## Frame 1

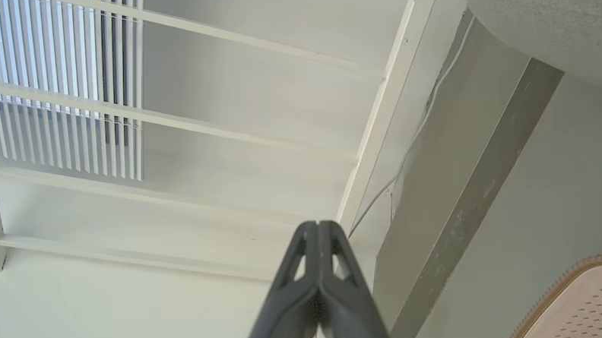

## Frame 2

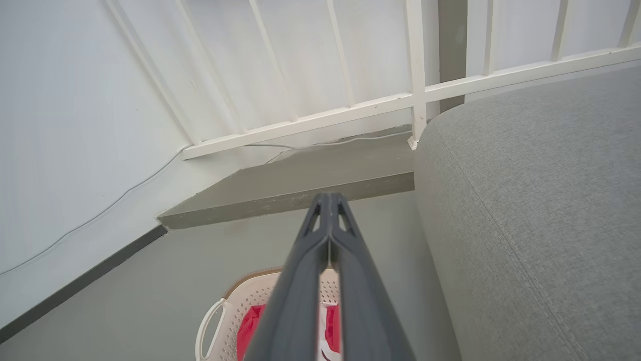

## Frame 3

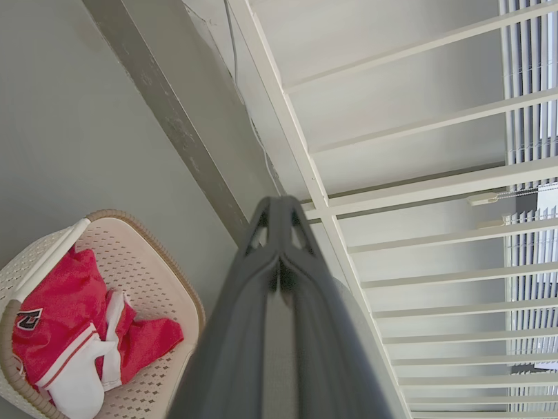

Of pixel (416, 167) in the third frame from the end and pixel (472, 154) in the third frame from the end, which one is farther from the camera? Pixel (416, 167) in the third frame from the end.
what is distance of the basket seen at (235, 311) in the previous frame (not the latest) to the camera Roughly 19.6 inches.
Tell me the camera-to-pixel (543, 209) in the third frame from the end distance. Roughly 24.3 inches.
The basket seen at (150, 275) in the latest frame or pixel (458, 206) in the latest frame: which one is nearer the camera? The basket seen at (150, 275) in the latest frame.
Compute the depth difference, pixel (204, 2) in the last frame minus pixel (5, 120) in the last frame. Roughly 16.3 inches.
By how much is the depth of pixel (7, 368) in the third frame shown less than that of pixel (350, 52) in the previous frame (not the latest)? 24.9 inches.
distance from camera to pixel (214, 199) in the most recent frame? Roughly 34.6 inches.
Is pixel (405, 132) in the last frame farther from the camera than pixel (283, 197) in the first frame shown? No.
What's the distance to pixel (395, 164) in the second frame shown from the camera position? Roughly 31.0 inches.
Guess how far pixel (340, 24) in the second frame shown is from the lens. Roughly 34.0 inches.
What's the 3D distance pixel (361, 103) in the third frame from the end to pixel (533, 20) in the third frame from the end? Roughly 30.4 inches.
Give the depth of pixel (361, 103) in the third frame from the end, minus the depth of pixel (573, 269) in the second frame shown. 34.6 inches.
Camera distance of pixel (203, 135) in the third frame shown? Roughly 30.8 inches.
